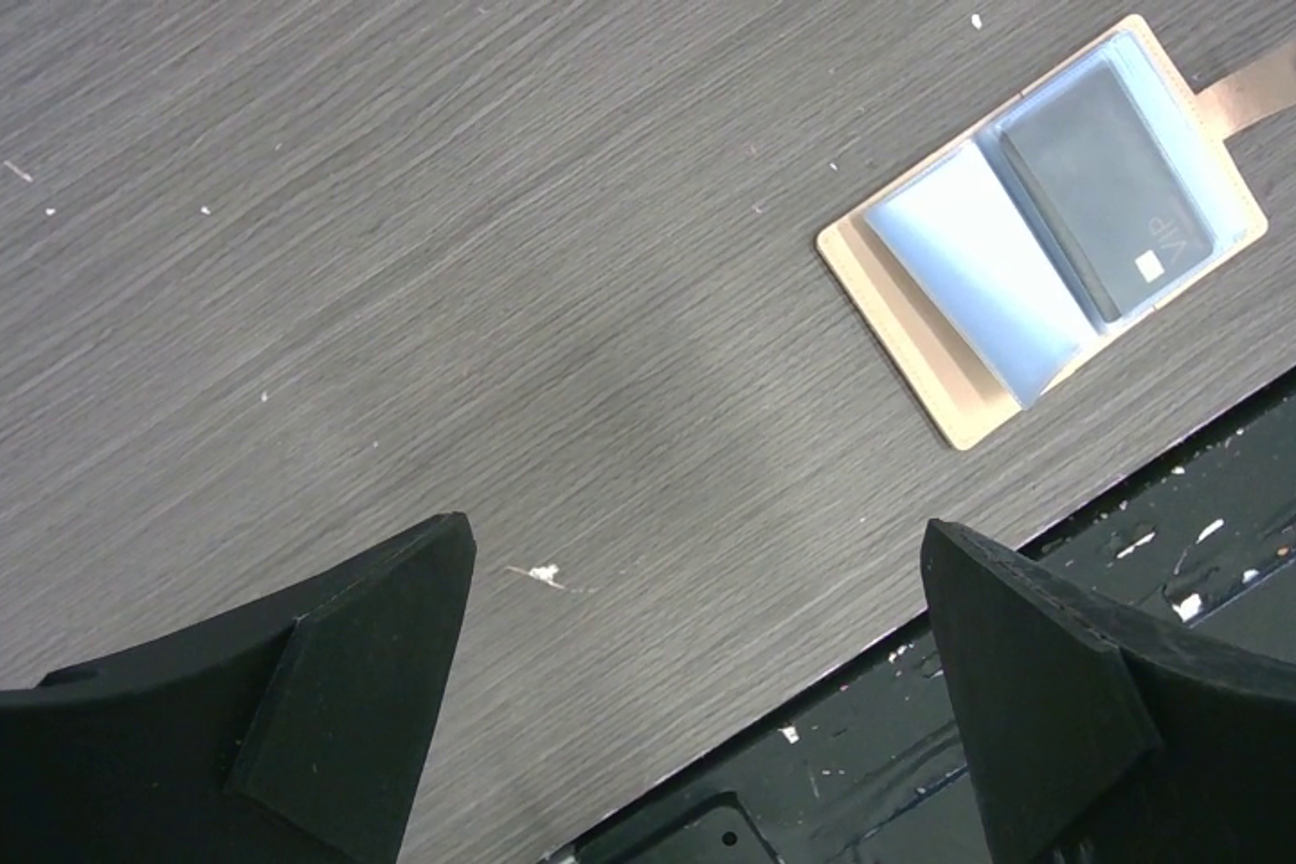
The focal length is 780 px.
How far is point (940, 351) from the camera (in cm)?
30.7
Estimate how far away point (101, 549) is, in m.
0.30
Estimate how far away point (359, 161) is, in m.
0.29
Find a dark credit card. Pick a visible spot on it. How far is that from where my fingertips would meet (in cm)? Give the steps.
Where the fingertips would meet: at (691, 530), depth ≈ 14.9 cm
Dark credit card: at (1104, 188), depth ≈ 30.1 cm
Forward = object depth − fingertip depth = 30.1 − 14.9 = 15.2 cm
Right of the fingertips ≈ 15.7 cm
Down from the fingertips ≈ -11.4 cm
Total distance = √(forward² + right² + down²) = √(15.2² + 15.7² + (-11.4)²) = 24.6 cm
